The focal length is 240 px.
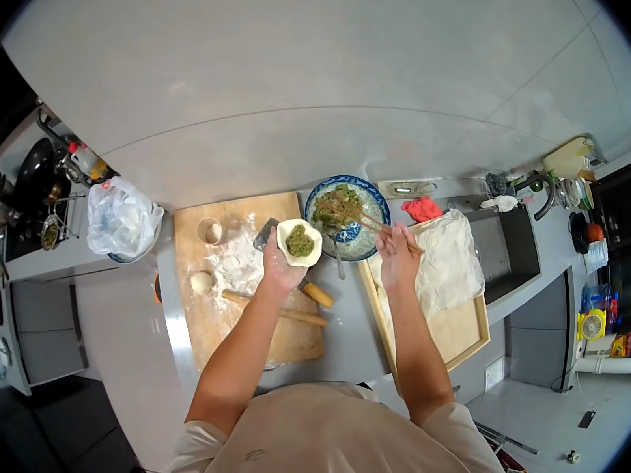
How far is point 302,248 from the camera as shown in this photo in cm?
50.6

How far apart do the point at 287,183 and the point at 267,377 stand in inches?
21.55

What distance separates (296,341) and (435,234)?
1.662ft

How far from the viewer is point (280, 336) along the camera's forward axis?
598 mm

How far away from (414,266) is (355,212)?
0.25m

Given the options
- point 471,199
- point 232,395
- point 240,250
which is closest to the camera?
point 232,395

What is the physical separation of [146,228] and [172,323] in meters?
0.27

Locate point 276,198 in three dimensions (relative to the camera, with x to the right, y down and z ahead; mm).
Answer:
(-106, -105, 652)

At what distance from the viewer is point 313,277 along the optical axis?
644 mm

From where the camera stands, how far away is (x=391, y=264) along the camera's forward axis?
46.9cm

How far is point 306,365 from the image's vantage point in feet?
1.94

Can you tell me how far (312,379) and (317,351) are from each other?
0.09 m

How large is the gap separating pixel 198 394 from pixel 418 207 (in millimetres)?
763

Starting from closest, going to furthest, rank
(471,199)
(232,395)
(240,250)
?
1. (232,395)
2. (240,250)
3. (471,199)

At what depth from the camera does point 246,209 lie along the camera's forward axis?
64.3 cm

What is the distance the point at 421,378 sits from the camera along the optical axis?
0.37 m

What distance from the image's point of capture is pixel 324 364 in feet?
1.98

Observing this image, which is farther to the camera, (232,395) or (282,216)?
(282,216)

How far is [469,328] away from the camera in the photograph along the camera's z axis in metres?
0.68

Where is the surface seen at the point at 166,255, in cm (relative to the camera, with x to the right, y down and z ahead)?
(-42.1, 5.1, 59.1)

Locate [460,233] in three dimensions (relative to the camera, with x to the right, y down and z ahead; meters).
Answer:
(0.471, -0.011, 0.687)
